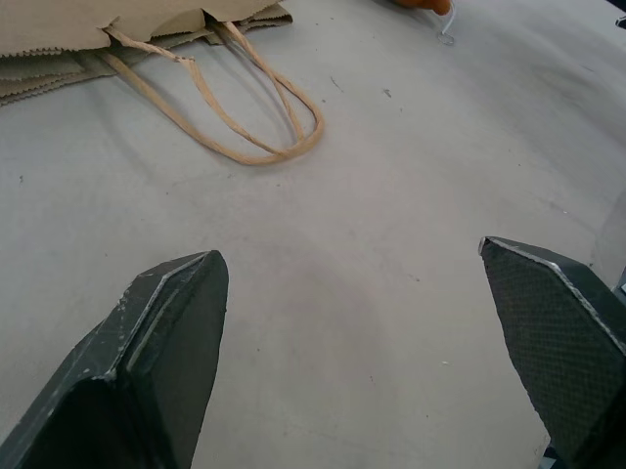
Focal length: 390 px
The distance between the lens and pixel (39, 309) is 112 mm.
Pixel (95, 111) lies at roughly 160 mm from the camera.
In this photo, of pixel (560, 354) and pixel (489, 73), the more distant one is pixel (489, 73).
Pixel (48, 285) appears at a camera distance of 117 mm.
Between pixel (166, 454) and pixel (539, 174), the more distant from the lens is pixel (539, 174).
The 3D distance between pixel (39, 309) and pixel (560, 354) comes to 132 mm.
